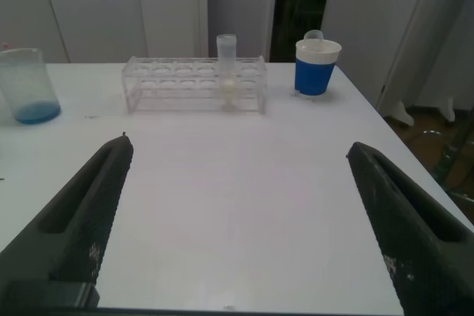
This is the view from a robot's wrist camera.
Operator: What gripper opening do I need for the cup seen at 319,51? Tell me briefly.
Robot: Something like 6.8 cm.
